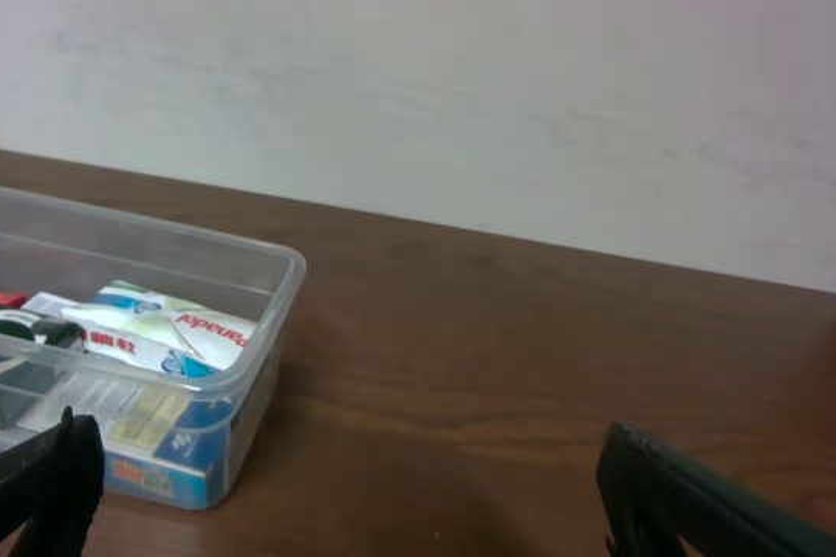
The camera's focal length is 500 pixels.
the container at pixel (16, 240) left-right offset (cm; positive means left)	+23.4
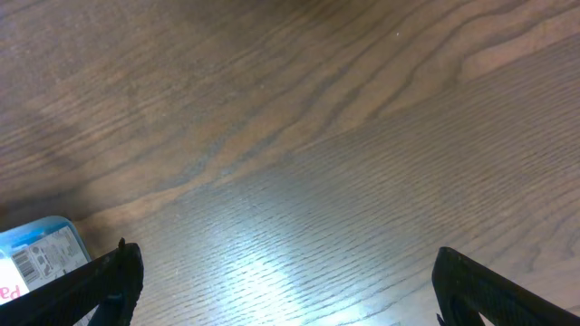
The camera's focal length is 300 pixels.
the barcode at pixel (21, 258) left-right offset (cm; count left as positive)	+18.9
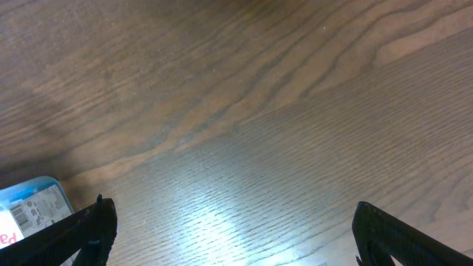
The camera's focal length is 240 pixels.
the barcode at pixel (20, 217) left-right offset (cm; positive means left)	+18.7
